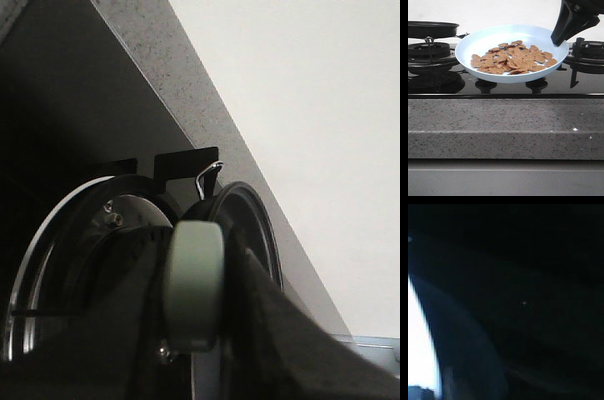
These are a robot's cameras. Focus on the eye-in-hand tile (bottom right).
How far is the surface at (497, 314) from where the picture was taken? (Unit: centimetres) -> 19.8 centimetres
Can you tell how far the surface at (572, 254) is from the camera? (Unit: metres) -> 0.201 metres
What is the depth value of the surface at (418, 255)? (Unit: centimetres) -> 20.5 centimetres
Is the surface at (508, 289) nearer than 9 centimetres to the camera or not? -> No
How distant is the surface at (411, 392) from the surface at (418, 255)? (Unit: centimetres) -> 10.8 centimetres
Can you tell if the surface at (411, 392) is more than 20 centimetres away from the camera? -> No
